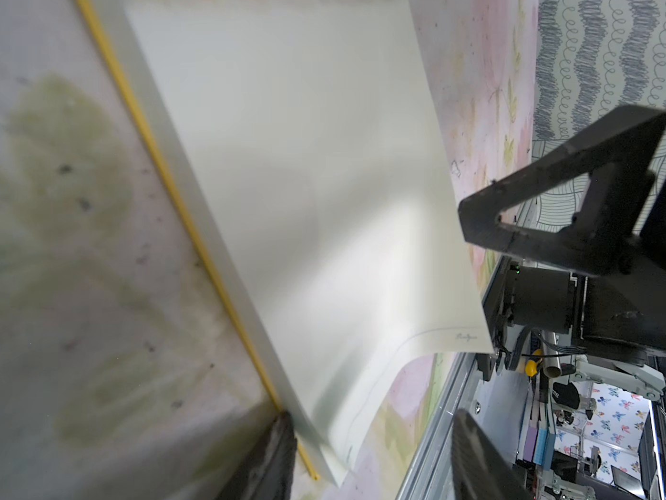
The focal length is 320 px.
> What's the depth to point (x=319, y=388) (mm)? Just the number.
98
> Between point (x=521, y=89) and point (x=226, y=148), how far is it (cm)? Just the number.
39.9
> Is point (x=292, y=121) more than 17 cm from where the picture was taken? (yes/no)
No
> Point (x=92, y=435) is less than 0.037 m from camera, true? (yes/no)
No
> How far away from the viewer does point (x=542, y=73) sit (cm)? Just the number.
47.2
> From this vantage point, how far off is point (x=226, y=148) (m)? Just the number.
0.068
